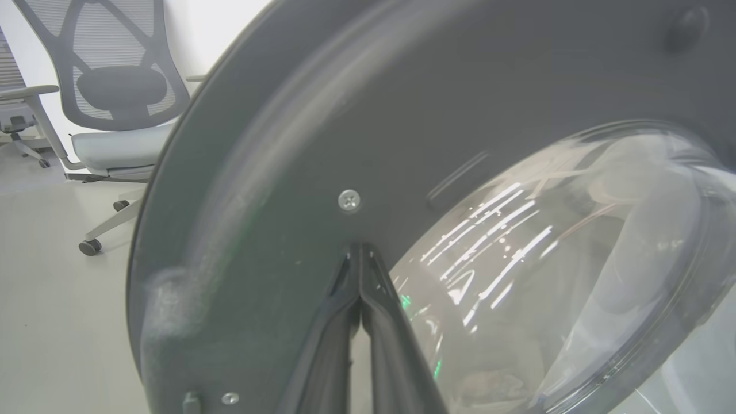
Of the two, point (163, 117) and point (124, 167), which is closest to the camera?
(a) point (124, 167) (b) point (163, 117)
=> a
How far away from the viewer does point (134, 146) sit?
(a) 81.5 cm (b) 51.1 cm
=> a
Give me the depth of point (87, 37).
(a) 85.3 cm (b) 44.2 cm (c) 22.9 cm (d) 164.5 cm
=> a
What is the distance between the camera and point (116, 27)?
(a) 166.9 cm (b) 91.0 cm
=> b
